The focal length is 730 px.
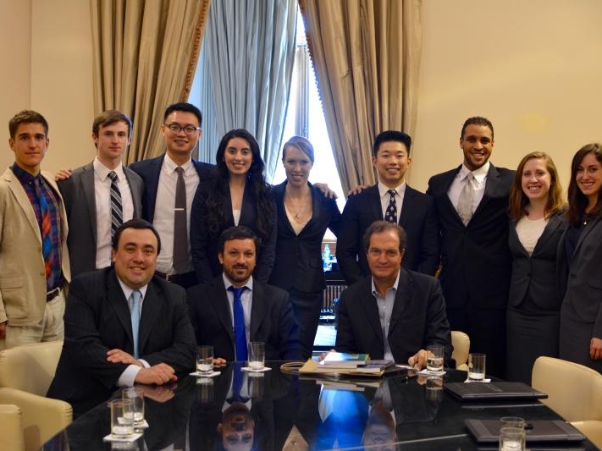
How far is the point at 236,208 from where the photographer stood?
152 inches

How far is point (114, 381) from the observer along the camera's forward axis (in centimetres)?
267

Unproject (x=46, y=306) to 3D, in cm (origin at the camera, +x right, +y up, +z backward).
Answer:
(-125, -40, -359)

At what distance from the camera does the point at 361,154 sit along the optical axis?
5509 millimetres

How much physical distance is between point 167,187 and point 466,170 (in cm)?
163

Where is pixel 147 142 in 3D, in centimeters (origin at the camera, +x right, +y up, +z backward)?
(-115, 62, -550)

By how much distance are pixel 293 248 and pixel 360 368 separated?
1341mm

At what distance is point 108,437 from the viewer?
6.18 ft

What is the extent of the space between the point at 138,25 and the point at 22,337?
2885 mm

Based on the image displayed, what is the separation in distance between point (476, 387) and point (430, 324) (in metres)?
0.92

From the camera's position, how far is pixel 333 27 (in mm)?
5487

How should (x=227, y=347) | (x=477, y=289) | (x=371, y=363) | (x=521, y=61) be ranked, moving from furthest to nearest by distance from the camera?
1. (x=521, y=61)
2. (x=477, y=289)
3. (x=227, y=347)
4. (x=371, y=363)

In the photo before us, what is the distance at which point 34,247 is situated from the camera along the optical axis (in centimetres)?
354

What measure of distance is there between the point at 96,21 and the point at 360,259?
294 cm

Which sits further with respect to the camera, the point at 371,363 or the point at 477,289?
the point at 477,289

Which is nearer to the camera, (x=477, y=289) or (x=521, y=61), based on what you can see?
(x=477, y=289)

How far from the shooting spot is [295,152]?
3873 millimetres

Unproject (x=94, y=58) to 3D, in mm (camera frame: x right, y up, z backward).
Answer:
(-1553, 1254, -5498)

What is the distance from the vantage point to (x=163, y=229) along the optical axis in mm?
3923

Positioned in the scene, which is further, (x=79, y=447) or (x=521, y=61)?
(x=521, y=61)

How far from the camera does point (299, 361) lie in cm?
287

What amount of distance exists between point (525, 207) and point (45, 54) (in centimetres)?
382

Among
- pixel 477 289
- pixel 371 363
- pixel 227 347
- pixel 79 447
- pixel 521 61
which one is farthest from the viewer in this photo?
pixel 521 61
